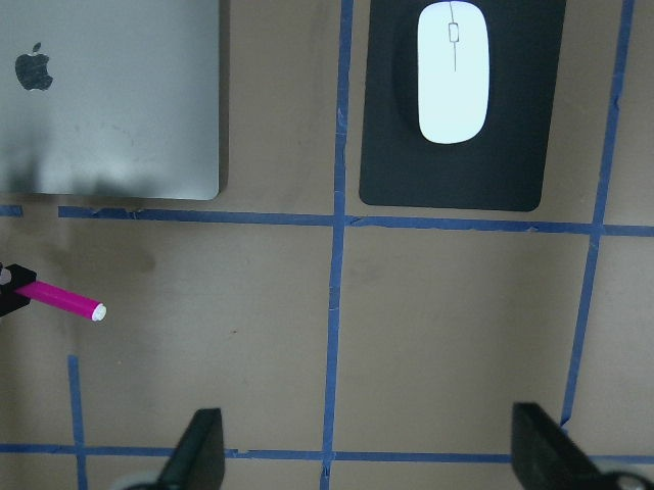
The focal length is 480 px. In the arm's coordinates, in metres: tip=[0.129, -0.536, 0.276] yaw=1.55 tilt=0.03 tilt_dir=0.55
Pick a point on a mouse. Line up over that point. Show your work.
Mouse: pixel (453, 33)
Spot straight below the gripper: (337, 265)
Error right in the picture ≈ 0.094 m
Error up in the picture ≈ 0.193 m
Picture right, in the arm's axes = (cos(yaw), sin(yaw)) = (cos(1.55), sin(1.55)) = (0.021, 1.000)
Picture up, in the arm's axes = (-sin(yaw), cos(yaw)) = (-1.000, 0.021)
Move = error right × picture right + error up × picture up = 0.094 × (0.021, 1.000) + 0.193 × (-1.000, 0.021) = (-0.191, 0.098) m
Target = tip + move = (0.129, -0.536) + (-0.191, 0.098) = (-0.062, -0.438) m
Distance to move = √((-0.191)² + 0.098²) = 0.215 m
Lined up before the move (within 0.02 m)? 0.215 ≥ 0.02, so no
